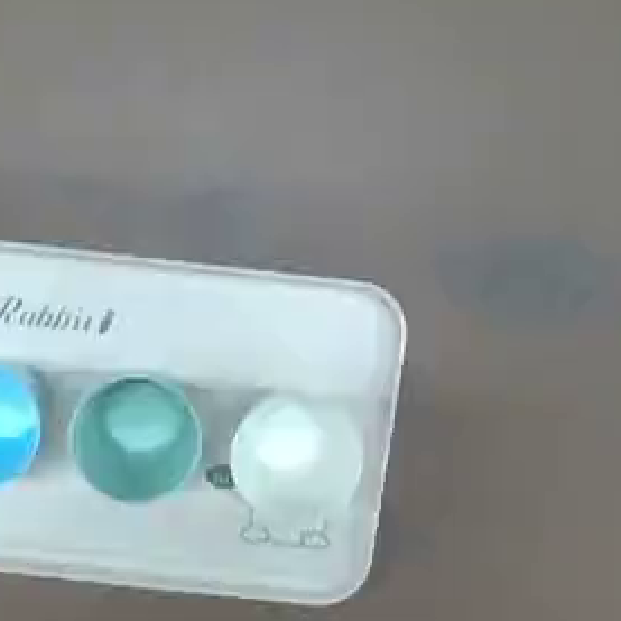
With the green cup at <135, 438> as the goal, is the required motion of the white cup at <297, 456> to the left or to the right in the image?
left

Check this for me: is the green cup at <135, 438> narrower than 20 cm? Return a boolean.
true

Hey, quick question: would the white cup at <297, 456> be too wide for the gripper if the fingers open to 20 cm? Return a boolean.
false

